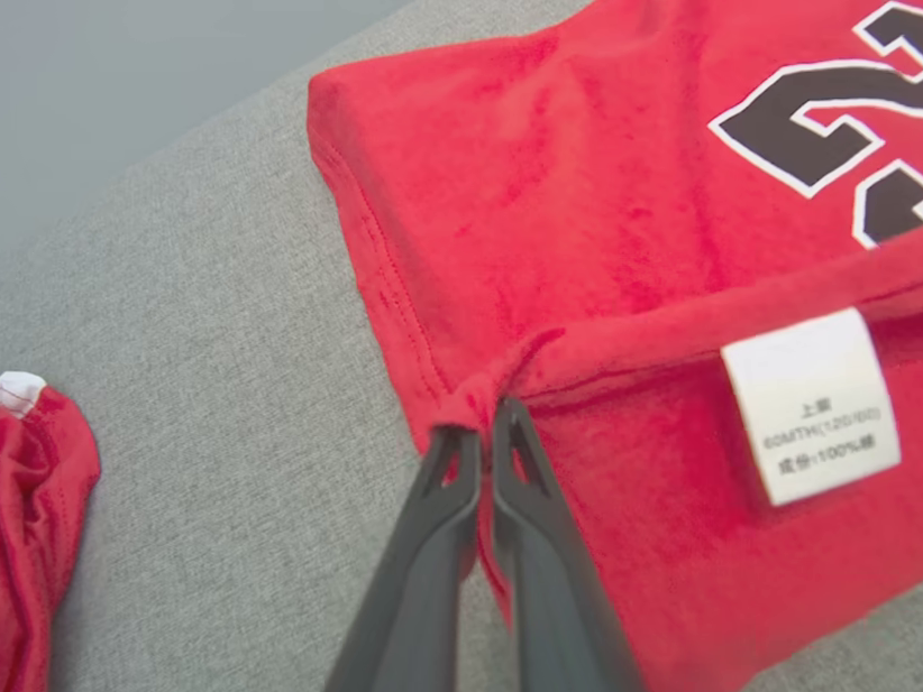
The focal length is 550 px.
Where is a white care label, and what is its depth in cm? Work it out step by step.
Location: (814, 405)
Edges: (790, 326), (840, 484)
Span in pixels = √((840 - 790)² + (484 - 326)²) = 166 px
Real span ≈ 3.3 cm
Distance = focal length × real span / span in pixels = 550 × 3.3 / 166 = 10.9 cm
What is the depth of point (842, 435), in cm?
10.6
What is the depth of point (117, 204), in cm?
27.2
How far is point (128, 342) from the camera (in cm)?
22.0
